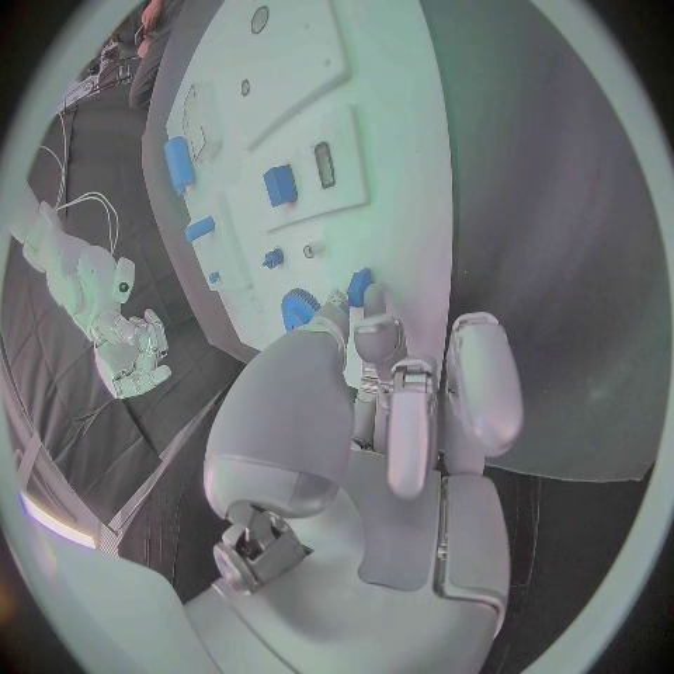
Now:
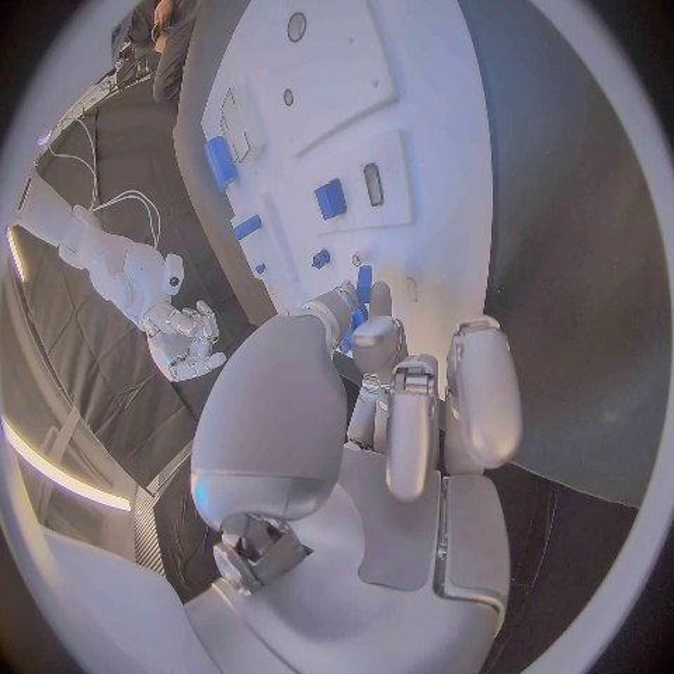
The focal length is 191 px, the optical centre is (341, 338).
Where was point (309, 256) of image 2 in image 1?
[261, 255]
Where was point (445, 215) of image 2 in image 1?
[401, 190]
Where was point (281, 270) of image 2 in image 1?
[234, 276]
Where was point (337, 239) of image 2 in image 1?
[289, 232]
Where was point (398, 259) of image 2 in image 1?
[352, 246]
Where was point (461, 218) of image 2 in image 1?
[418, 191]
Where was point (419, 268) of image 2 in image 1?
[375, 254]
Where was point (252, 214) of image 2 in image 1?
[205, 215]
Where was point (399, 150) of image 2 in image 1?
[351, 125]
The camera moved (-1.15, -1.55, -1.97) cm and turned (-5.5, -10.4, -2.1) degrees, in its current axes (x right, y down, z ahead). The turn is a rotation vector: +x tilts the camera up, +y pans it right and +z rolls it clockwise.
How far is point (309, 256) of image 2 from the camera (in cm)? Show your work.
In image 1: (261, 255)
Lens distortion: too large to triangulate
Estimated depth ≈ 22.4 cm
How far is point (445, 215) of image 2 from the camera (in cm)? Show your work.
In image 1: (401, 190)
Lens distortion: too large to triangulate
Estimated depth ≈ 10.3 cm
